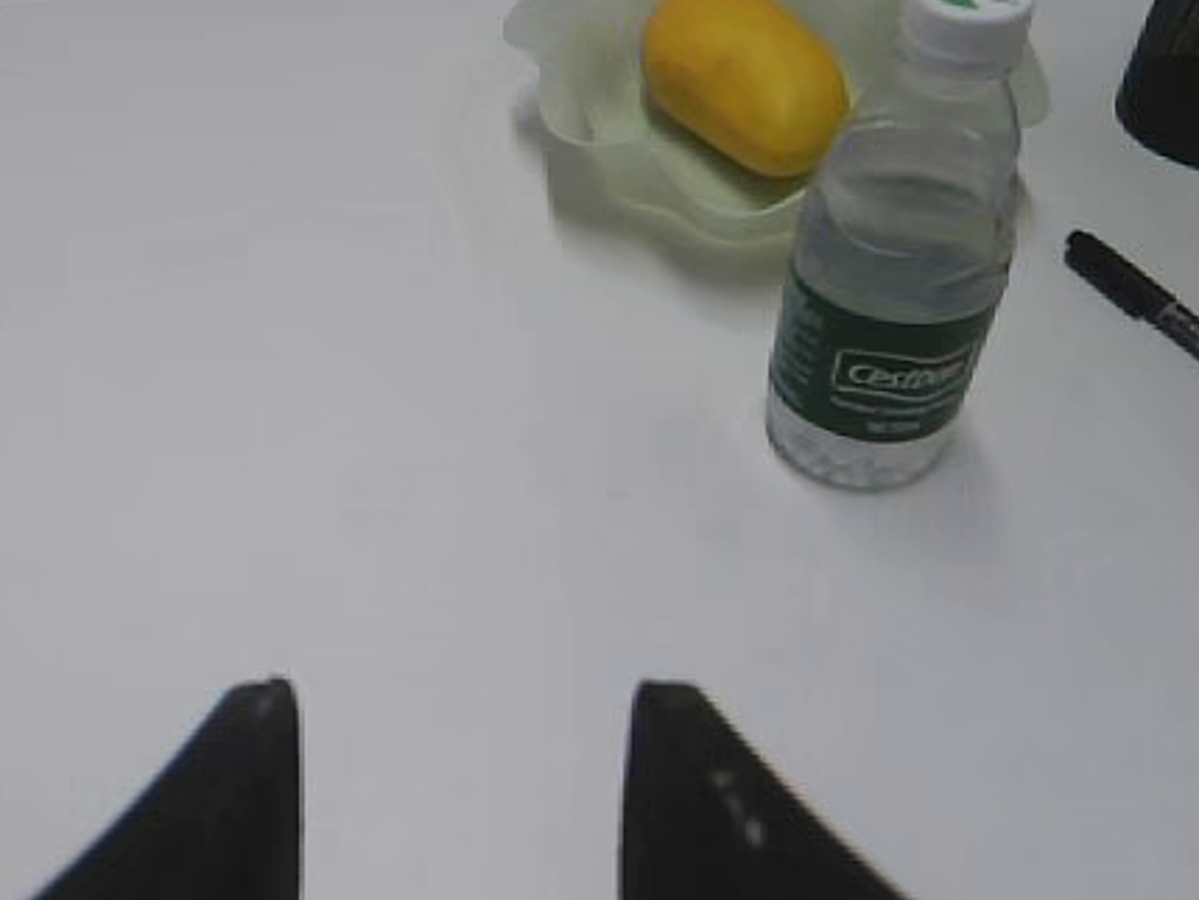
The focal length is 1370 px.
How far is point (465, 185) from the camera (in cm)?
57.6
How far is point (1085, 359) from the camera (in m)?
0.495
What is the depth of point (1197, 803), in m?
0.375
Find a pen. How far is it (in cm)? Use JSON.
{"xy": [1094, 261], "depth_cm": 52.6}
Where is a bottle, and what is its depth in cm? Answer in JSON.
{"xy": [904, 252], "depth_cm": 38.7}
